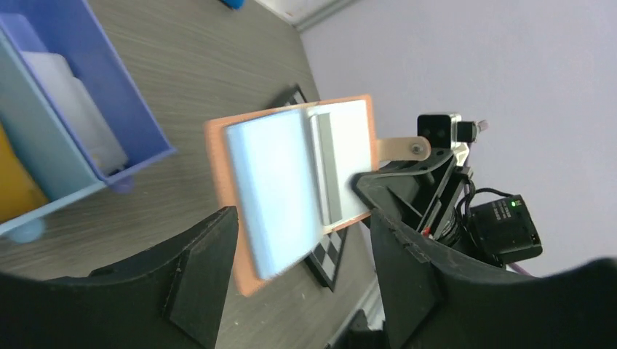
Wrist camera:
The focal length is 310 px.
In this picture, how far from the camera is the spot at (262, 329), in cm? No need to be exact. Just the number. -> 41
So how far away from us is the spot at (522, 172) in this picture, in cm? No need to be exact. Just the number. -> 69
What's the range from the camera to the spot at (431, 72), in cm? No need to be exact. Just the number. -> 76
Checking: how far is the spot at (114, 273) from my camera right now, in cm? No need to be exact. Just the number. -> 7
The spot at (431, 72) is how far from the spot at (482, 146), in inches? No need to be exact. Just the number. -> 8
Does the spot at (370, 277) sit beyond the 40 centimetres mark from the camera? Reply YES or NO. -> YES.
